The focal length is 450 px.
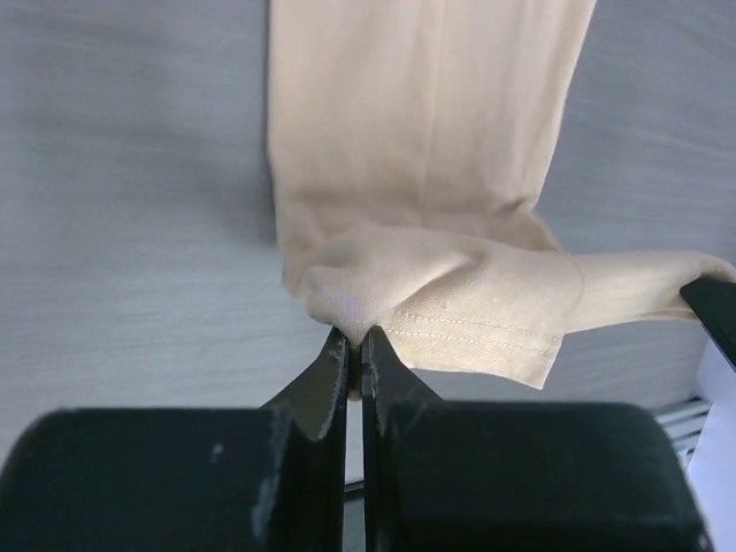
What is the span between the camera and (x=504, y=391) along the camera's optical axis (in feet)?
1.28

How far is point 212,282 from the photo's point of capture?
0.806 ft

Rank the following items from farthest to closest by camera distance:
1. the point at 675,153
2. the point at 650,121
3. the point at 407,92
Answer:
the point at 675,153 → the point at 650,121 → the point at 407,92

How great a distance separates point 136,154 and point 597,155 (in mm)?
325

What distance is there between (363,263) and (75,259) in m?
0.15

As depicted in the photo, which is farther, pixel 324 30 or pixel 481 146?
pixel 481 146

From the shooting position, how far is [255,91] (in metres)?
0.23

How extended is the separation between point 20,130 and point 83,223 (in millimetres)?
44

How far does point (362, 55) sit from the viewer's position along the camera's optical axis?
0.24m

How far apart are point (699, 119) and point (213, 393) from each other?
45.9cm

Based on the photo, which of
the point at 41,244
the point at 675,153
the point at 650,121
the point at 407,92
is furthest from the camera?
the point at 675,153

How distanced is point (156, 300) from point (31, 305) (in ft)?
0.18

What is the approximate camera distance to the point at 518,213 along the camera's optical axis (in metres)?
0.33

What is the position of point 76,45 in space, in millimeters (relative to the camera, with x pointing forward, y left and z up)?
(189, 124, 99)

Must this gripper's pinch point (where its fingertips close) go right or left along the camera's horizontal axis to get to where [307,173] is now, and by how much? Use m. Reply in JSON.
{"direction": "left", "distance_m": 0.031}

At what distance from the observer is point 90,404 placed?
9.27 inches

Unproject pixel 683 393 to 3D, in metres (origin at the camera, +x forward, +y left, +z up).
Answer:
(0.553, -0.390, -0.143)

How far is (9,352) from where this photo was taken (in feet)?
0.69

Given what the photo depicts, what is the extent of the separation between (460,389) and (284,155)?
0.23m

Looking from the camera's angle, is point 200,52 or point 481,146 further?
point 481,146

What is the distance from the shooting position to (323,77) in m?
0.24

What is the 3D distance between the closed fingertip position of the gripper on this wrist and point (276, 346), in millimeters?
139

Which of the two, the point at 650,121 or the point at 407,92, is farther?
the point at 650,121

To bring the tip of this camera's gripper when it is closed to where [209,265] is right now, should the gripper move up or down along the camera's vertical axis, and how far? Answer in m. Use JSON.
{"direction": "up", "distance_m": 0.025}

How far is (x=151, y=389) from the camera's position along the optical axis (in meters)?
0.25

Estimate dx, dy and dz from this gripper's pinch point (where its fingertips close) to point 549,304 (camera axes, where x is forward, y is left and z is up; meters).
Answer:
(0.026, -0.074, 0.008)

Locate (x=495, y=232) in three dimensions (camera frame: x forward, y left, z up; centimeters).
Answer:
(31.0, -8.7, 3.1)
